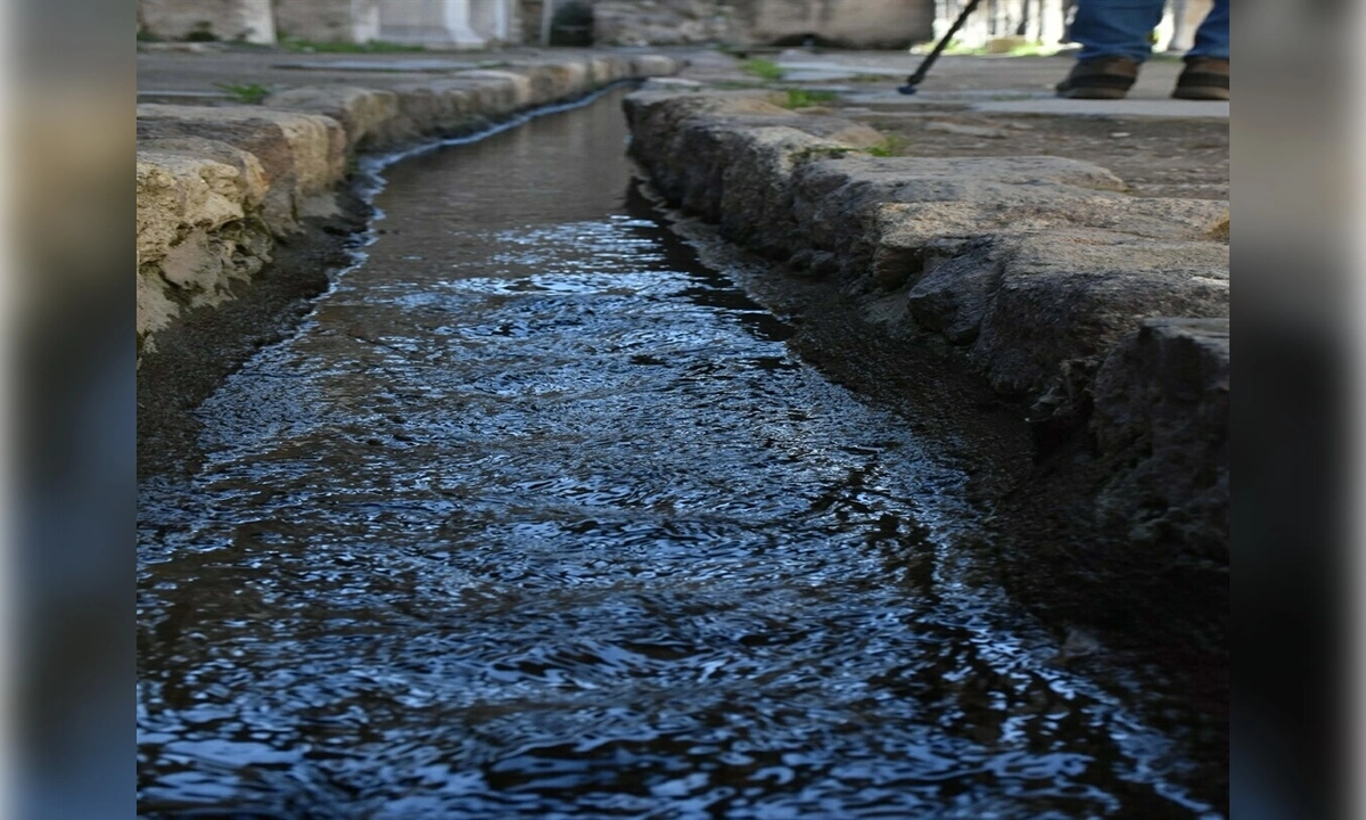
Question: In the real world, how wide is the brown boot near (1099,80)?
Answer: about 0.09 m

